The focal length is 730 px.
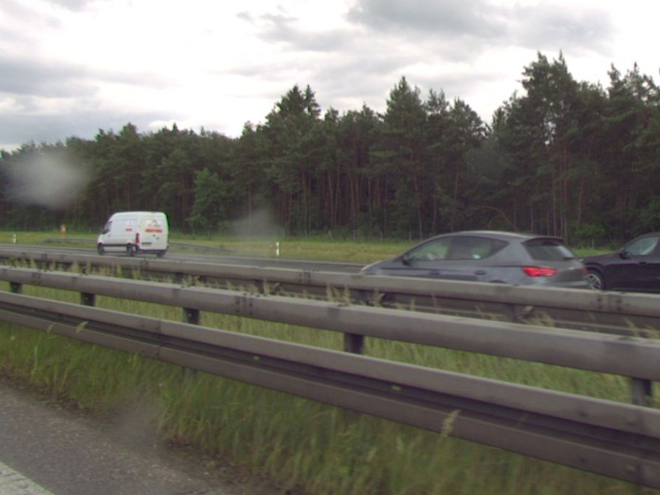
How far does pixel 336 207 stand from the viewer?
75281 millimetres

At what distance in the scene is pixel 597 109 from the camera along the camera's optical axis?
50.6 meters

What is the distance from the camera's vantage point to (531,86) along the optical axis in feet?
184

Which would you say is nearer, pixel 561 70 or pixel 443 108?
pixel 561 70

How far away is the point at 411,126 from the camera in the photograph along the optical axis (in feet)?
210

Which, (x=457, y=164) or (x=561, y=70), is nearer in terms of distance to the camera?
(x=561, y=70)

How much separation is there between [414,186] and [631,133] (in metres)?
26.9

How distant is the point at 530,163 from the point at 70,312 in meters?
47.5

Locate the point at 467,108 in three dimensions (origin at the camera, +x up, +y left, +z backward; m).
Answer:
(13.23, -13.43, -70.03)

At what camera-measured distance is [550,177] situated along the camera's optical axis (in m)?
57.6

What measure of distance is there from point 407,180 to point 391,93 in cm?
884

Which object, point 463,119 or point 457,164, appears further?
point 457,164

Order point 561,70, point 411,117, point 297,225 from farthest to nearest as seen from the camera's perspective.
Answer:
1. point 297,225
2. point 411,117
3. point 561,70

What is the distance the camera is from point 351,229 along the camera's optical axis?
79599 mm

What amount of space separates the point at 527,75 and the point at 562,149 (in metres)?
6.35

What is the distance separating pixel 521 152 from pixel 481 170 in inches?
283

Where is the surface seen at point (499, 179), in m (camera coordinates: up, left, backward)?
(6.48, -16.67, -70.52)

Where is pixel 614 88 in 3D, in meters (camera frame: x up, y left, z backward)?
(10.92, -20.07, -48.97)

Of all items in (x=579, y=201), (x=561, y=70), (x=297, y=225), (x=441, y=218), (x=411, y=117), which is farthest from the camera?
(x=297, y=225)

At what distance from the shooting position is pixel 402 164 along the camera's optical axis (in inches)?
2511

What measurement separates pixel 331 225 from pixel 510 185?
70.1ft

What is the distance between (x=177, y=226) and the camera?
43.1 metres

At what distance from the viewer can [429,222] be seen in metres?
75.5
